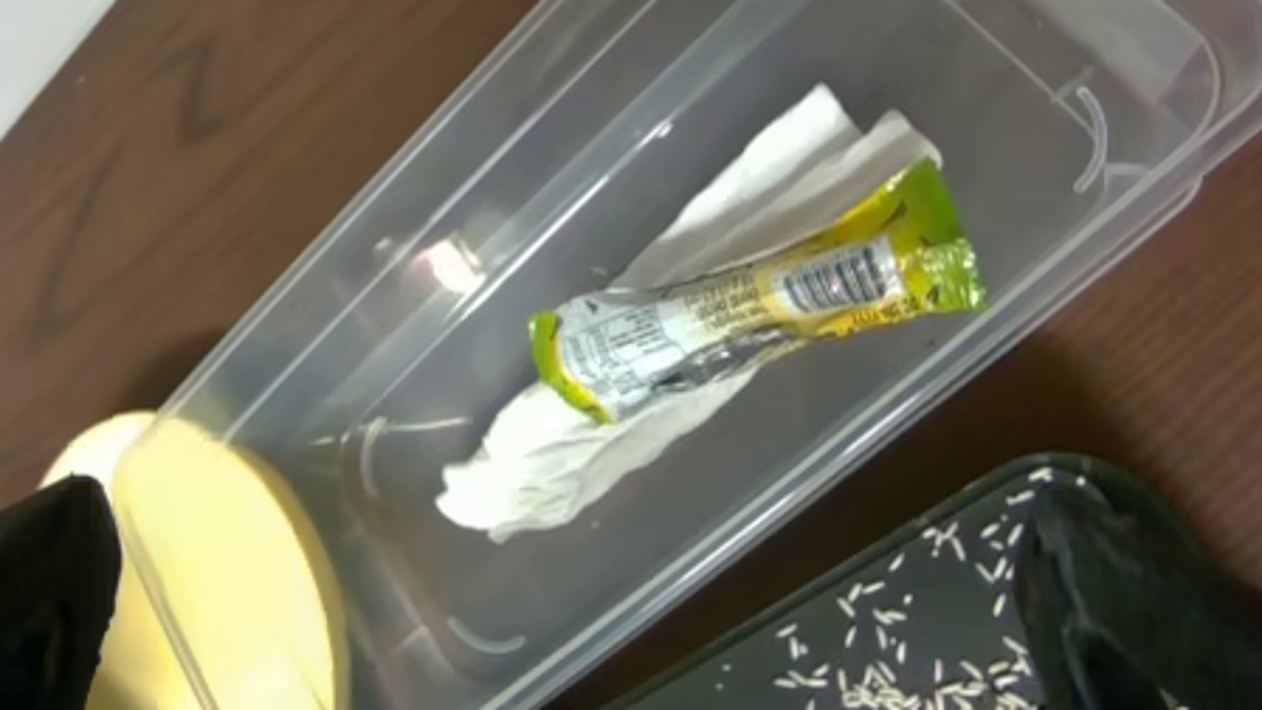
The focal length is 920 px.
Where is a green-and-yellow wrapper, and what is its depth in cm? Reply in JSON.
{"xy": [761, 300], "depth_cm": 24.8}
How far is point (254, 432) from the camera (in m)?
0.37
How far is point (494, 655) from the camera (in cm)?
34.0
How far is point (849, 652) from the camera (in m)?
0.28
